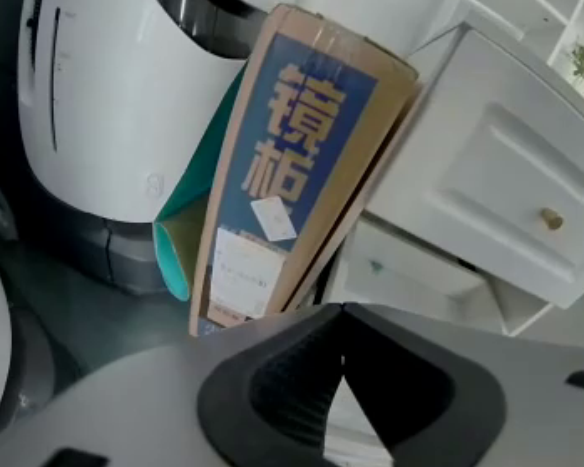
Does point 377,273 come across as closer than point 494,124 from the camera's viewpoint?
No

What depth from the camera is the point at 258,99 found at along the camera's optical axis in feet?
0.749

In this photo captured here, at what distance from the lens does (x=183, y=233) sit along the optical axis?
445mm

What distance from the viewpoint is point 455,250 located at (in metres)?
0.270

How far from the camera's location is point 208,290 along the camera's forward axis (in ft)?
1.496

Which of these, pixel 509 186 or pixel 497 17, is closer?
pixel 509 186

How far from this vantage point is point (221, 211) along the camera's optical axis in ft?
1.088

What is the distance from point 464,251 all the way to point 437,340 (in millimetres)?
253

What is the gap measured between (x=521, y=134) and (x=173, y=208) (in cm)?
49.6

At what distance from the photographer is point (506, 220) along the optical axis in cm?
22.8

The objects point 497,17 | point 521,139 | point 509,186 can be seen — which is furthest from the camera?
point 497,17

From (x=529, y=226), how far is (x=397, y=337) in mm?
282

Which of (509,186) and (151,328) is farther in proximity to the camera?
(151,328)

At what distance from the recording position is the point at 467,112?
183 mm

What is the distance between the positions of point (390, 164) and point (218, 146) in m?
0.234

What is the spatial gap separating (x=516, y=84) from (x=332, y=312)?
25.3 cm

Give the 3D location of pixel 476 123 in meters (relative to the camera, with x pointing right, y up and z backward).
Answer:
(0.174, 0.101, -0.185)

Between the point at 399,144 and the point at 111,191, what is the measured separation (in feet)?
1.564

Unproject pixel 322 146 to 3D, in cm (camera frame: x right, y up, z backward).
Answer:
(2.9, 8.6, -23.9)

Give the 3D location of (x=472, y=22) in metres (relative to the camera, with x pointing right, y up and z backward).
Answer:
(0.155, 0.184, -0.138)

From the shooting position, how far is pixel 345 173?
0.823ft

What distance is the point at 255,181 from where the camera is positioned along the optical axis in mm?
288

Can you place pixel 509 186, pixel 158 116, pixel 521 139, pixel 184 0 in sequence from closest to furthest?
pixel 521 139
pixel 509 186
pixel 184 0
pixel 158 116
